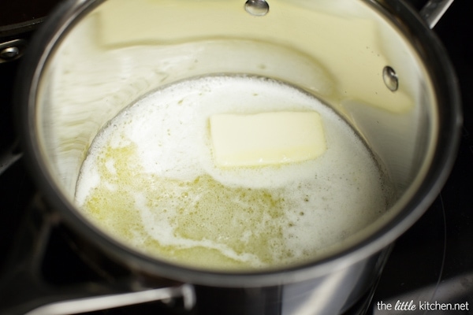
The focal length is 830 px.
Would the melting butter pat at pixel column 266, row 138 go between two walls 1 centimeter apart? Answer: no
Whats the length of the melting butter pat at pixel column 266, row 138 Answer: That's around 6.0 centimeters.
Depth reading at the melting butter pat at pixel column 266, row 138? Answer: It's roughly 44.1 centimeters from the lens.
